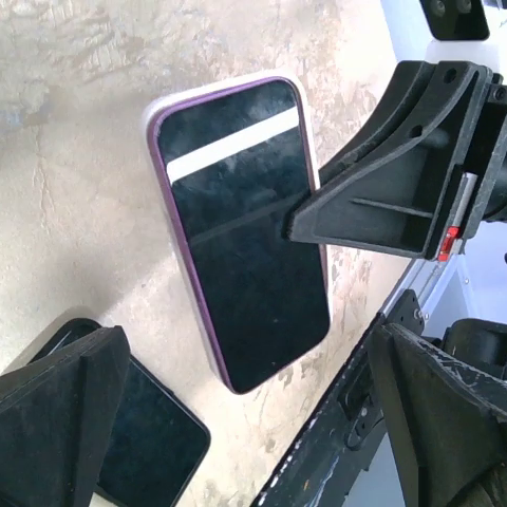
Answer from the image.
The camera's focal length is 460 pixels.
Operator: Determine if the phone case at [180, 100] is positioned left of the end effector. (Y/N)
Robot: Y
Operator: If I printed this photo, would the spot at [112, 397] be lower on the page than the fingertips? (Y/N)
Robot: Y
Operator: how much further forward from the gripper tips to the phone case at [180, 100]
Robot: 8 cm
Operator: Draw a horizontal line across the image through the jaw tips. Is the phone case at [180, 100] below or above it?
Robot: above
